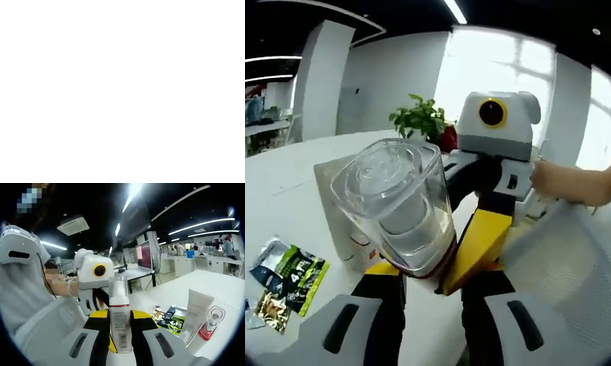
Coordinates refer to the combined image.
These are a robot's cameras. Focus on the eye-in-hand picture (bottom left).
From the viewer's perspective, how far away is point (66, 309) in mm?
219

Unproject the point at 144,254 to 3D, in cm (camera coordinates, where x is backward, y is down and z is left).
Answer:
(-67.8, -18.2, -20.5)

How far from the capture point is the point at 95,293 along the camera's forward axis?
16.3cm

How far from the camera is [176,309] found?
295 mm

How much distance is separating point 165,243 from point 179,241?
0.996 m

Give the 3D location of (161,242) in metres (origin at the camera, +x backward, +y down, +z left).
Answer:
(-4.369, -2.044, -2.526)

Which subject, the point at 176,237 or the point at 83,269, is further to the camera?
the point at 176,237

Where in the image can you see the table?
(225, 286)

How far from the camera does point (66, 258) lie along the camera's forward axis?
14.262 ft

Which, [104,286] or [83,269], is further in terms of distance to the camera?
[104,286]

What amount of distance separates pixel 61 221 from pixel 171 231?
5532 mm

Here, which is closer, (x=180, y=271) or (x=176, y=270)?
(x=180, y=271)

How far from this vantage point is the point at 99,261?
0.144 meters

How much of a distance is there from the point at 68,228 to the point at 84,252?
115.39 inches

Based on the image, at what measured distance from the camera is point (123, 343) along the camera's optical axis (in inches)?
3.38

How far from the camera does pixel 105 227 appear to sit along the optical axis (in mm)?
2976

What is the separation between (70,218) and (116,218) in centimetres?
159.4

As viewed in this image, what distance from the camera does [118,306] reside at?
0.336 ft
